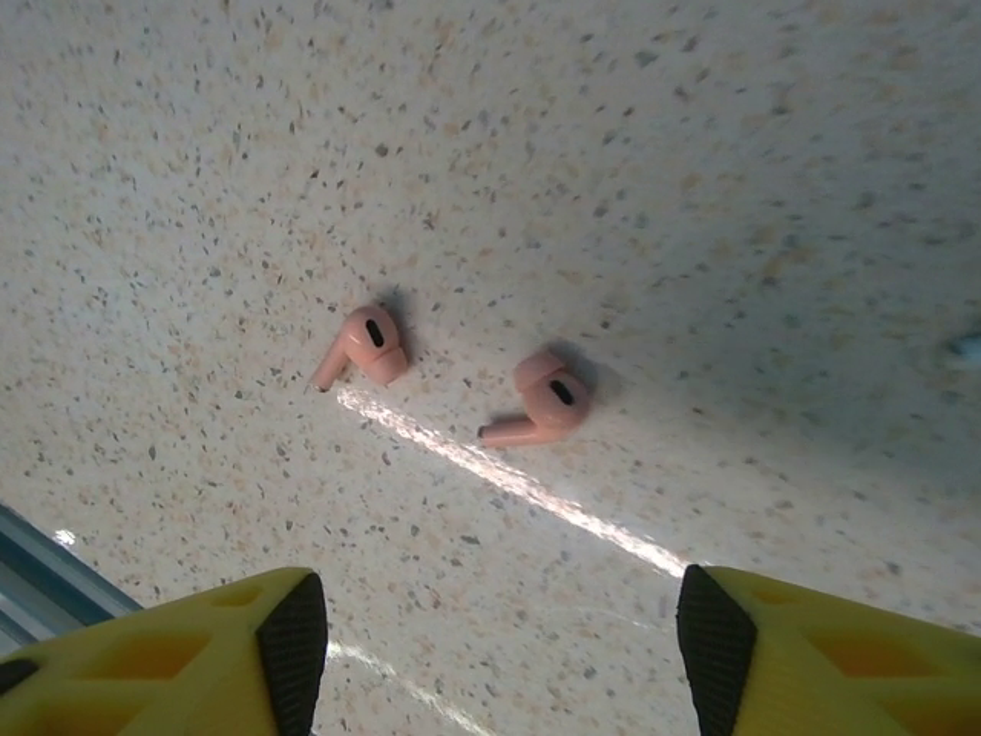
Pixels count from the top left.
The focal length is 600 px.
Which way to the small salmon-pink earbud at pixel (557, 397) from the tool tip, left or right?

Hmm, right.

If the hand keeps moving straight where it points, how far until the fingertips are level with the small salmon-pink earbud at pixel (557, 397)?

5.6 centimeters from the fingertips.

